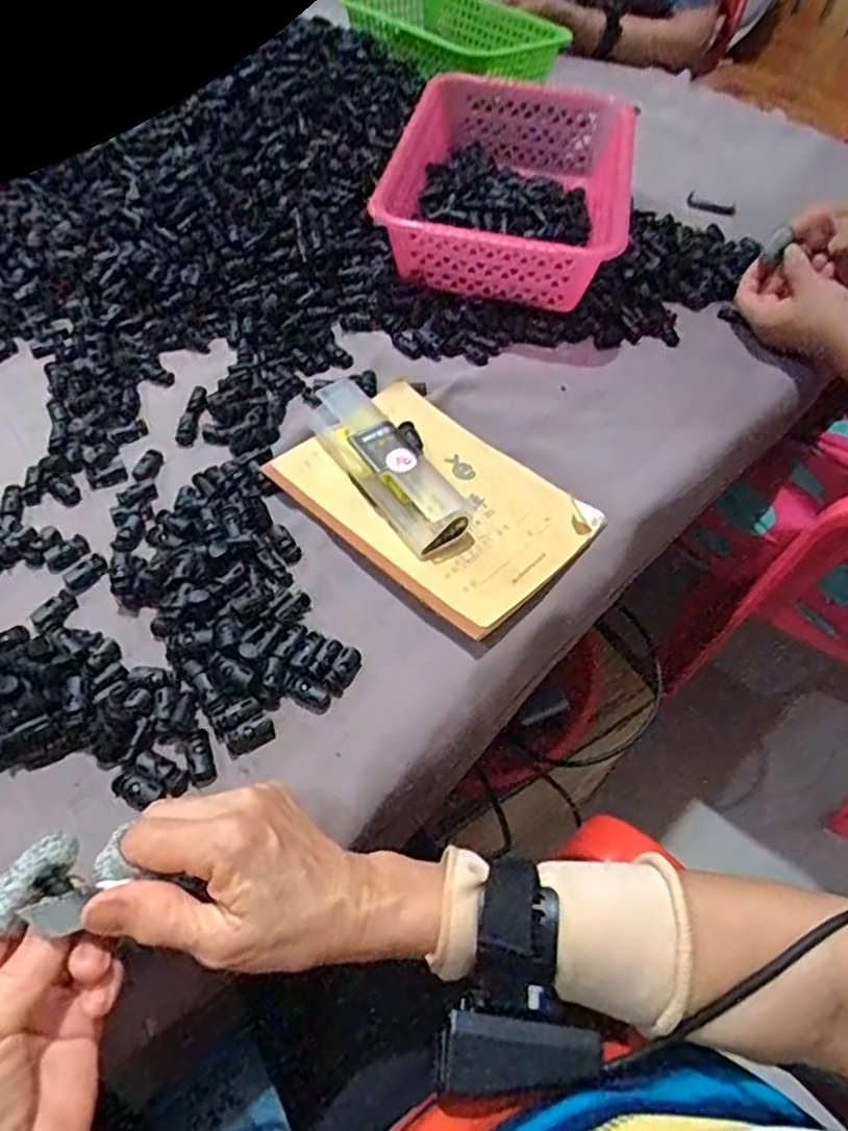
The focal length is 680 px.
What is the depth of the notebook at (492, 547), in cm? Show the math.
Endpoints: (312, 437), (532, 599)
Actual size ~ 19.7 cm
Apparent size = sqrt((532 - 312)**2 + (599 - 437)**2) = 273 px
Depth = focal length * actual size / apparent size = 680 * 19.7 / 273 = 49.1 cm
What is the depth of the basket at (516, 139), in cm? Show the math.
Endpoints: (368, 200), (631, 199)
Actual size ~ 25.3 cm
Apparent size = sqrt((631 - 368)**2 + (200 - 199)**2) = 263 px
Depth = focal length * actual size / apparent size = 680 * 25.3 / 263 = 65.4 cm
